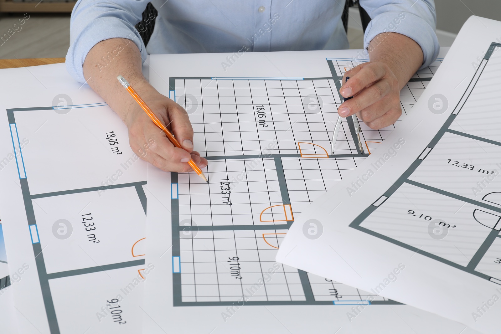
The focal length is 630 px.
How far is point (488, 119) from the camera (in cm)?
81.1
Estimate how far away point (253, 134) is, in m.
0.80
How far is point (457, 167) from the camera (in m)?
0.75
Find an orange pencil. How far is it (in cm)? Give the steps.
Position in the image: (159, 123)
Edge pixels: (119, 75), (208, 182)
Apparent span = sqrt((208 - 119)**2 + (182 - 75)**2) = 139 px
True span ~ 16.5 cm
Depth = focal length * true span / apparent span = 630 * 16.5 / 139 = 74.8 cm
